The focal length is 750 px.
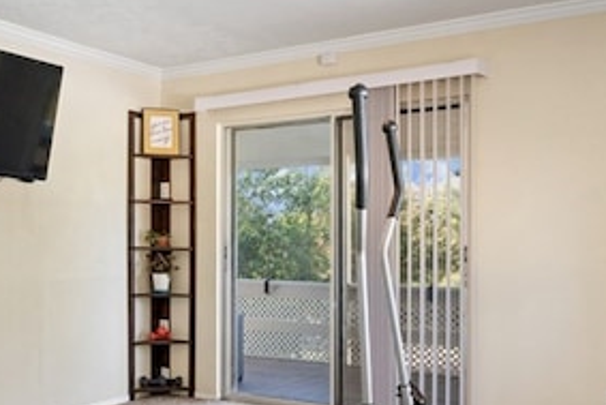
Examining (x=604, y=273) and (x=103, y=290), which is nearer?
(x=604, y=273)

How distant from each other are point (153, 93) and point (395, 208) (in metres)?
3.58

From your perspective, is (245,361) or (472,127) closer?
(472,127)

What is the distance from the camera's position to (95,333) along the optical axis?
4869mm

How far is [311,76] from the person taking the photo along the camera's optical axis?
4892 mm

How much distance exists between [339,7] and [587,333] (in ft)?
7.13

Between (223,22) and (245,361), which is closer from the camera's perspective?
(223,22)

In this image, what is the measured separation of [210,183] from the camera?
525 cm

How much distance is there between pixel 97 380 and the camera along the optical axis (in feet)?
15.9

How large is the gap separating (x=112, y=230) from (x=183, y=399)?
1.28 metres

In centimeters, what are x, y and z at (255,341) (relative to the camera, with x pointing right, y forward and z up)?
(-35, 536, -102)

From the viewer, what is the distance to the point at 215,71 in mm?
5313

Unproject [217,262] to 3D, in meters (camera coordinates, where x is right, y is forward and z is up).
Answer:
(-0.61, 5.22, -0.43)

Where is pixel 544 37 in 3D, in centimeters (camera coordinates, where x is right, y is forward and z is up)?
(130, 416, 88)

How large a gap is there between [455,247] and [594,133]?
940mm

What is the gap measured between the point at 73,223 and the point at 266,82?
1.58m

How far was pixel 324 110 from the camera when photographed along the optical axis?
481 cm

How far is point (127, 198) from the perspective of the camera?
518 centimetres

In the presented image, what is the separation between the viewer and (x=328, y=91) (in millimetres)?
4734

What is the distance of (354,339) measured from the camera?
188 inches

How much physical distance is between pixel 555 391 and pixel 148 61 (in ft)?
11.1
